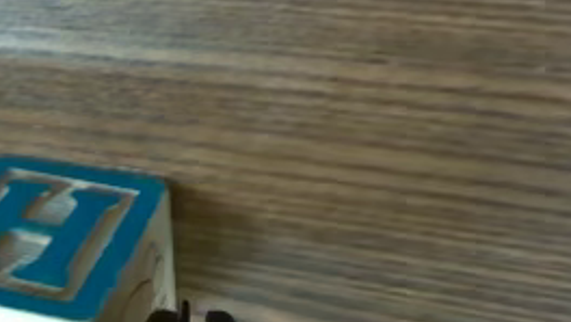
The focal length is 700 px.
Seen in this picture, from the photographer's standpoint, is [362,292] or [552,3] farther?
[362,292]

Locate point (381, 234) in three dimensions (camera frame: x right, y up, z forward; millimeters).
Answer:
(13, -10, 106)

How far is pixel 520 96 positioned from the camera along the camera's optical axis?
9.0 cm

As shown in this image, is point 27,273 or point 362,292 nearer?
point 27,273

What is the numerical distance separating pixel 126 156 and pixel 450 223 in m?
0.048

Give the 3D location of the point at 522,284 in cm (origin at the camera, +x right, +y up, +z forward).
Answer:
(3.3, -1.7, 10.7)

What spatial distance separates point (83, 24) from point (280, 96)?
0.096ft

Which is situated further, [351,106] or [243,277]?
[243,277]

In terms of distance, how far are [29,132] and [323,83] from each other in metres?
0.048

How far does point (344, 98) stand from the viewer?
9.5 centimetres

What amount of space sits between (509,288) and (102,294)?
0.190 feet

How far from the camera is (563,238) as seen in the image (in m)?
0.101

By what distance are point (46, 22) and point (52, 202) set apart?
0.026 meters

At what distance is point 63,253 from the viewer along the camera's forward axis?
9.3 cm

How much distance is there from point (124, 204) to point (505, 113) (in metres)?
0.053

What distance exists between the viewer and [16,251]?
93 millimetres

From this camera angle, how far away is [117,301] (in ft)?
0.303

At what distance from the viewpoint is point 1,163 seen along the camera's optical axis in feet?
0.354

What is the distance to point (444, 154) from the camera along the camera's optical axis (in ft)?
0.318

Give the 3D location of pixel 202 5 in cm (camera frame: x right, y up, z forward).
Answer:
(-1.1, 2.0, 9.0)

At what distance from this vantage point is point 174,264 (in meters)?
0.114
